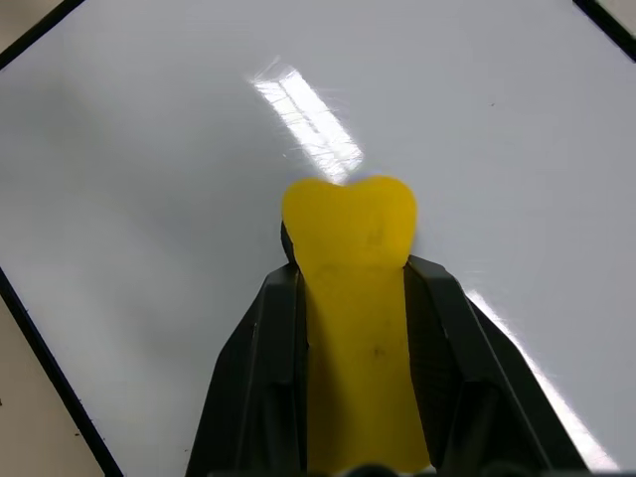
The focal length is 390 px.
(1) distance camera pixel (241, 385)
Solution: 6.3 centimeters
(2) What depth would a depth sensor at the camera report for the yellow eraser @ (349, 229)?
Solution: 9.5 centimeters
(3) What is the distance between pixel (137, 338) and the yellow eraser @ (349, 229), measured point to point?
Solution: 8.8 centimeters
